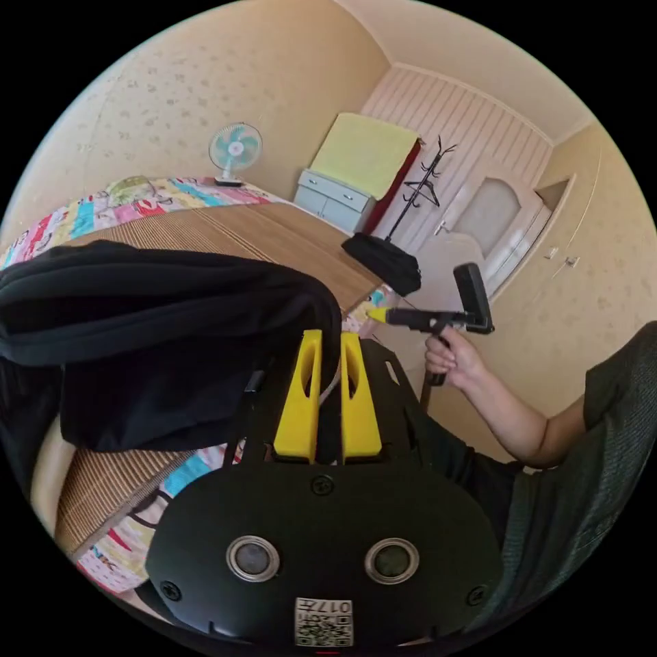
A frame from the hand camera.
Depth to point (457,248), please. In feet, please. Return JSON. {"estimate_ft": 7.4}
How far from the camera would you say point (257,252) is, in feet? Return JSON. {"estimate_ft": 2.2}
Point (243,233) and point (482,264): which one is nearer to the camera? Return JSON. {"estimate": "point (243,233)"}
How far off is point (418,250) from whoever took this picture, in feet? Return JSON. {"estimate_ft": 8.5}
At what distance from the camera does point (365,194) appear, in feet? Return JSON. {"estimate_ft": 6.7}
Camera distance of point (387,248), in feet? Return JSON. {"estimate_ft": 3.2}
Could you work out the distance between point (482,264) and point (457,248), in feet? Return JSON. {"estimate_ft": 1.5}
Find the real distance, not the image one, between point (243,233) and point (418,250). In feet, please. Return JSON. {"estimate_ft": 8.7}
